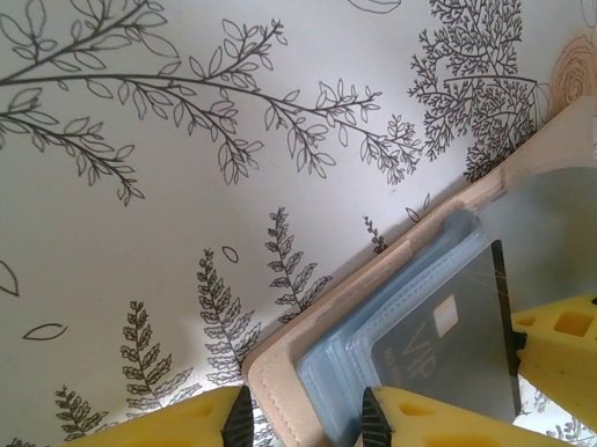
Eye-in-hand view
### distance from camera to the surface at column 533, row 124? (in mm)
About 162 millimetres

### Can you tell how far the surface at column 557, row 139 is from the camera? (in mm)
About 167 millimetres

### Which is nearer to the camera, would you say: the surface at column 283, row 401 or the surface at column 119, row 358?
The surface at column 119, row 358

### I want to know how far the surface at column 283, row 401 is from the surface at column 313, row 35. (in mm)
About 89 millimetres

### How far does the surface at column 321, row 203 lie from the point of view of this shot? (in mm)
About 113 millimetres

### Depth estimate for the surface at column 313, row 35, please. (in mm)
About 103 millimetres

